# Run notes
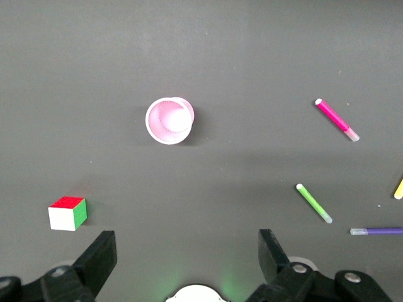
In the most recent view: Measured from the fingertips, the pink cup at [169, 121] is 0.415 m away.
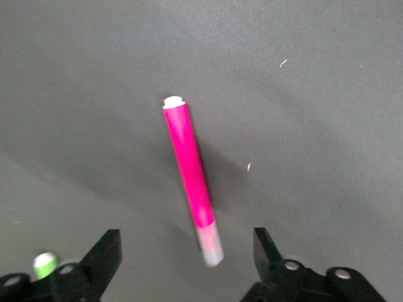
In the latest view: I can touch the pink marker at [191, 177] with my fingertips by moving 0.002 m right, 0.044 m up and 0.013 m forward.
